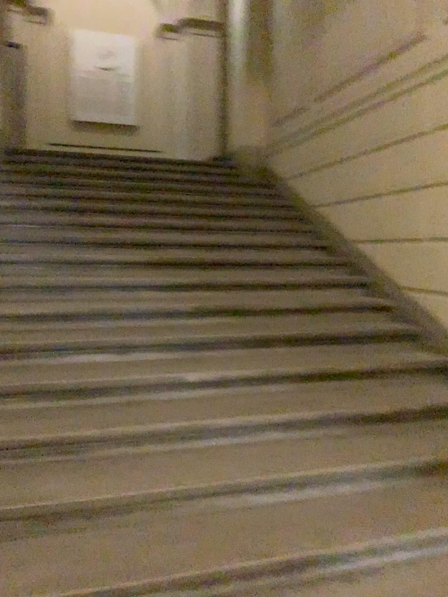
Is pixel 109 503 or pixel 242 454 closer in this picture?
pixel 109 503

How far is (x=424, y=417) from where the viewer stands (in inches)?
103

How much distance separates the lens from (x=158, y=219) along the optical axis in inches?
170

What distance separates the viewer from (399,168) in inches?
143

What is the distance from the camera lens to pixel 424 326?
10.6ft

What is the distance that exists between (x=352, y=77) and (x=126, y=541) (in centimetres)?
395

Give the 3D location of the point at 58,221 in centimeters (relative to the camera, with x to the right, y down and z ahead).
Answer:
(-137, -62, 412)

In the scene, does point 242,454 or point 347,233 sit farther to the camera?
point 347,233

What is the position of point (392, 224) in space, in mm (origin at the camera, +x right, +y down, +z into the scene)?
(1244, -543, 3723)

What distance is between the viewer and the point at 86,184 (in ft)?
15.9

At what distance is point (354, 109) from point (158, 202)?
1.89 meters

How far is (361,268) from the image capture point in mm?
3986

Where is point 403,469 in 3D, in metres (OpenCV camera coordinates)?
(0.81, 0.78, 2.27)

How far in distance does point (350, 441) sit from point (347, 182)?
2561mm

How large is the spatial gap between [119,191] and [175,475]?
3341mm

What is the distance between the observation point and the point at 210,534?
1851 mm

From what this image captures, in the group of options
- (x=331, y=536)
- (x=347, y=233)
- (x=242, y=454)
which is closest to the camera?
(x=331, y=536)

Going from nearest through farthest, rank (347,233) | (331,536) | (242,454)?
(331,536) → (242,454) → (347,233)

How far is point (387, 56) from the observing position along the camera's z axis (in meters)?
3.78

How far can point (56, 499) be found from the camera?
186cm

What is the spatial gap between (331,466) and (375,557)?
0.41m

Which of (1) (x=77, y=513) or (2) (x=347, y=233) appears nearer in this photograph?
(1) (x=77, y=513)

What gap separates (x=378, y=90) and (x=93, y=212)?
252 cm
